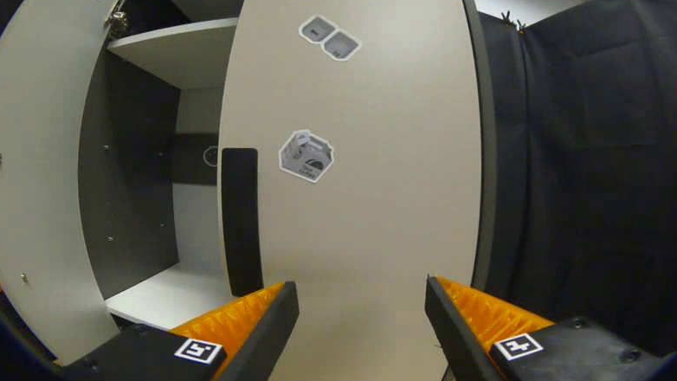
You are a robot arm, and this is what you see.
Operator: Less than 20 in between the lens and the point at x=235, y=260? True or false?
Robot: true
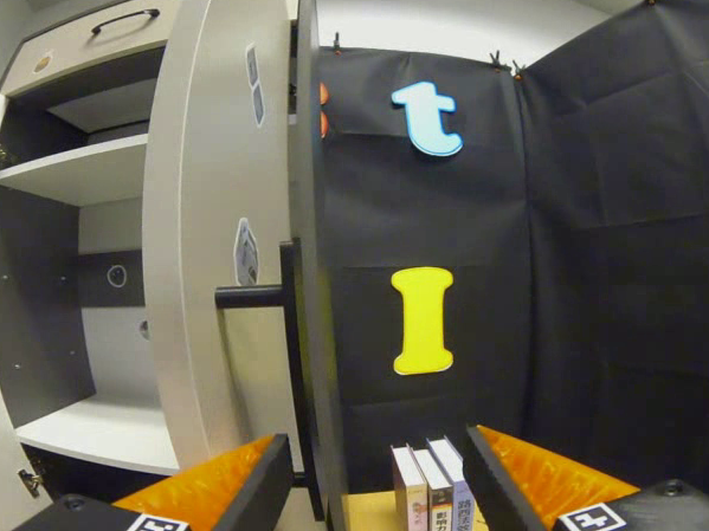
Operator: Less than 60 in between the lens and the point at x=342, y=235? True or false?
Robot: true
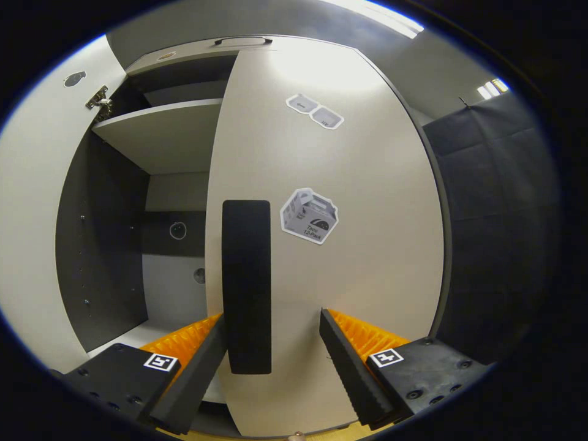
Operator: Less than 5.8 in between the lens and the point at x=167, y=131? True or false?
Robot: false
